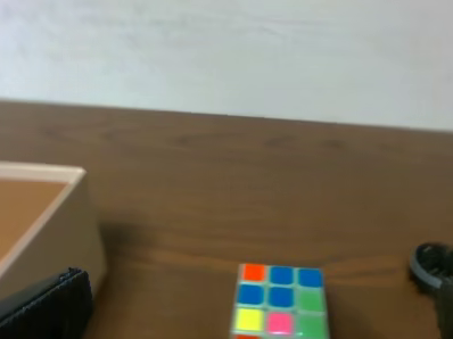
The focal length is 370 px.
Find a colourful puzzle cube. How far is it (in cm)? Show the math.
Location: (280, 338)
Edge pixels: (233, 318), (326, 318)
Apparent span = 326 - 233 = 93 px
Physical span ~ 5.5 cm
Distance = focal length * physical span / apparent span = 370 * 5.5 / 93 = 21.9 cm
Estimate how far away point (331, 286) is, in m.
0.316
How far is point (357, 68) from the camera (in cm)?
55.3
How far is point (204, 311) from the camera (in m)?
0.289
